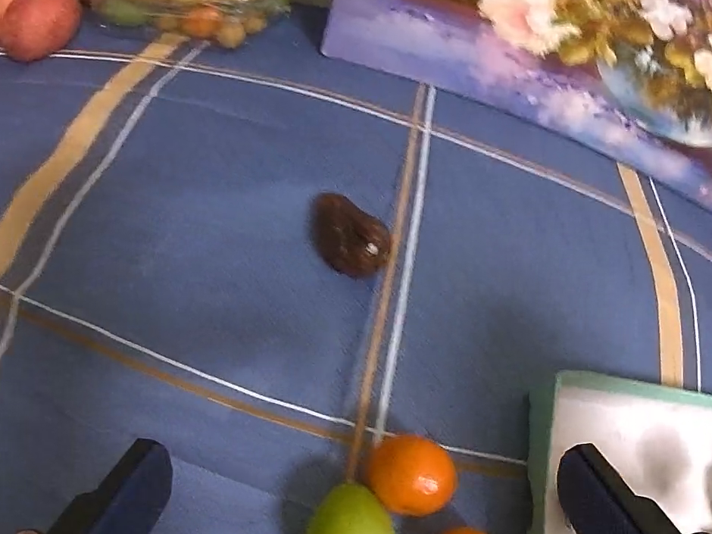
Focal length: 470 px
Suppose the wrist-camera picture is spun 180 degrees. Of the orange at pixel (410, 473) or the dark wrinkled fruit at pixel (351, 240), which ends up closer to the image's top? the orange
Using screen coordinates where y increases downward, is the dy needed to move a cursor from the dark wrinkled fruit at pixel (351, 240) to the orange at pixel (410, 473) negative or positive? positive
